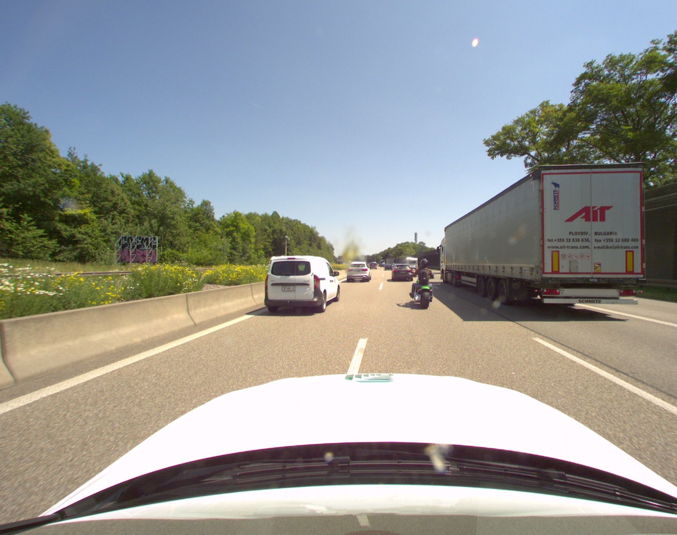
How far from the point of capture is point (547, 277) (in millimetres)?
7119

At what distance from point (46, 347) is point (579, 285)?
11.9m

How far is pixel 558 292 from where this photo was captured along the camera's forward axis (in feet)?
23.3

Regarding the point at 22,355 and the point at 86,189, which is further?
the point at 86,189

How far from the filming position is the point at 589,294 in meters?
7.04

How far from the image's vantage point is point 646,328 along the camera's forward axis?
6.11 meters

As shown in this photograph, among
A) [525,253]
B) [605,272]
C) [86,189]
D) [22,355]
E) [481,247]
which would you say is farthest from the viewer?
[86,189]

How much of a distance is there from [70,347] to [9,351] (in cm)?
73

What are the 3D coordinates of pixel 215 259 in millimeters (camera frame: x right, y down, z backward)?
(-20932, -1336, -53793)

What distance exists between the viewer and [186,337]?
21.9ft

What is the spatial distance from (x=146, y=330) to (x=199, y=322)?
158 centimetres

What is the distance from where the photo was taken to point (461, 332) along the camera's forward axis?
6374mm

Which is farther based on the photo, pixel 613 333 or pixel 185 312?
pixel 185 312

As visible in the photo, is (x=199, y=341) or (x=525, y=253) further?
(x=525, y=253)

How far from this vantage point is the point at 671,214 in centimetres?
1206

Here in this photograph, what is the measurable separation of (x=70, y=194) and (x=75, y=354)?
139ft

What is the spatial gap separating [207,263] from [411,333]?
52.4 m

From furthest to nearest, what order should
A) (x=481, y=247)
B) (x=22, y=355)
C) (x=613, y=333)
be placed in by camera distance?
(x=481, y=247)
(x=613, y=333)
(x=22, y=355)

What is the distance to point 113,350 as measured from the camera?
564 cm

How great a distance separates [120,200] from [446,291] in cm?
5051

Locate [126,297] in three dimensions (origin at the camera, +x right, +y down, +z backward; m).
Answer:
(-4.80, 0.67, -7.34)

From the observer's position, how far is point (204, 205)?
2756 inches

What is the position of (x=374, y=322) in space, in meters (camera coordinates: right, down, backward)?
(0.96, 1.39, -7.64)
